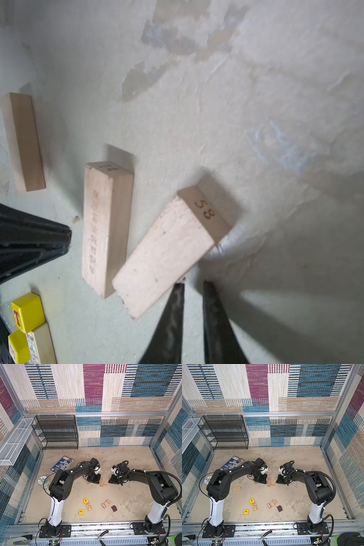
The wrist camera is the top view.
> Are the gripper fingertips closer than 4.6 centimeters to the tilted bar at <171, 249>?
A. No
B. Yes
B
